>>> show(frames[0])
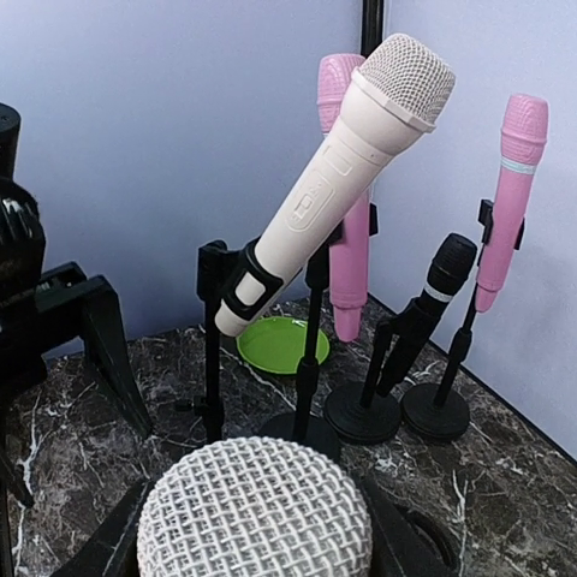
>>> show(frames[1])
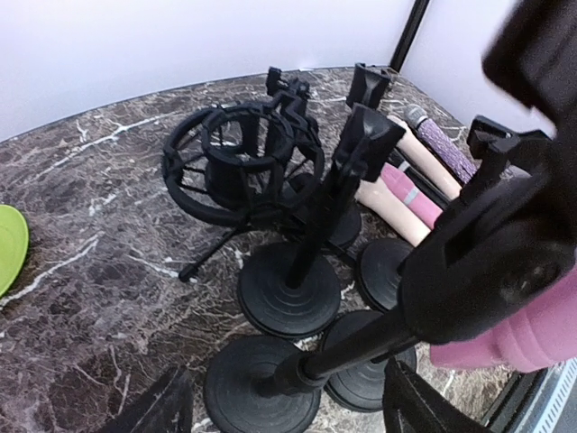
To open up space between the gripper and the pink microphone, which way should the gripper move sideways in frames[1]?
Left
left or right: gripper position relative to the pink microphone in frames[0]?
Left
